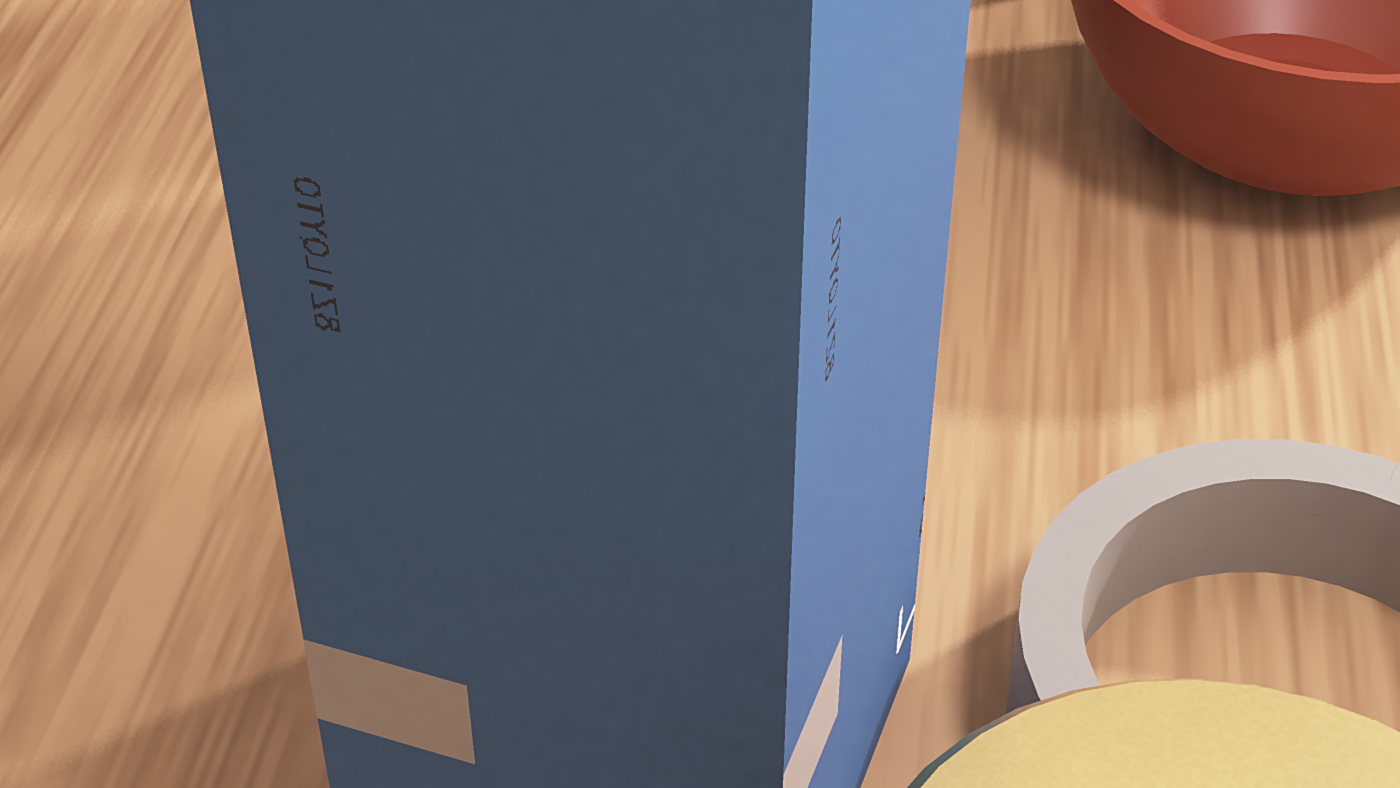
lens-to-point [351, 154] distance (cm) = 25.8
point [376, 189] camera range (cm) = 26.1
range point [376, 189] to point [351, 154] (cm) = 0.5
point [706, 726] to point [916, 263] dist (cm) = 7.0
point [1373, 64] distance from viewpoint (cm) = 53.0
camera-to-point [514, 714] distance (cm) = 31.7
distance between point [1373, 64] and point [514, 714] (cm) = 30.8
